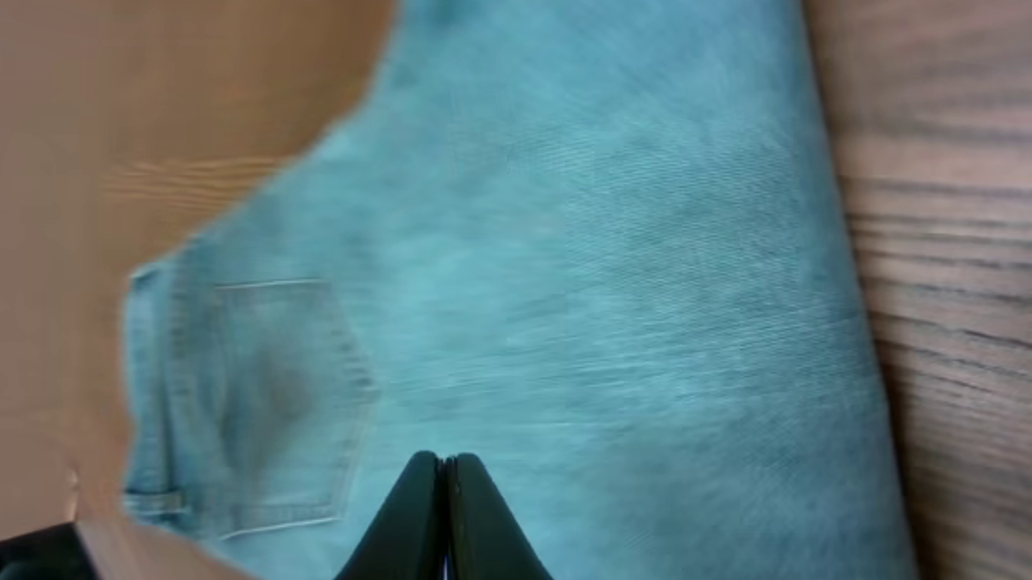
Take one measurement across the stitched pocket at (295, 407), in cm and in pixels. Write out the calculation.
Real size ≈ 12.1 cm
Edges: (283, 280), (307, 522)
Apparent size = √((307 − 283)² + (522 − 280)²) = 243 px
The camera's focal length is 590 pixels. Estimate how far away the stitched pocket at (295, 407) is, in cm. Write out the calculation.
Distance from the camera = focal length × real size / apparent size = 590 × 12.1 / 243 = 29.4 cm
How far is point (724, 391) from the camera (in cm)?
12.7
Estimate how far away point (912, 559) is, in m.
0.123
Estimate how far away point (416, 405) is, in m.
0.216
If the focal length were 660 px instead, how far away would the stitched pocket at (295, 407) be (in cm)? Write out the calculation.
Distance from the camera = focal length × real size / apparent size = 660 × 12.1 / 243 = 32.9 cm
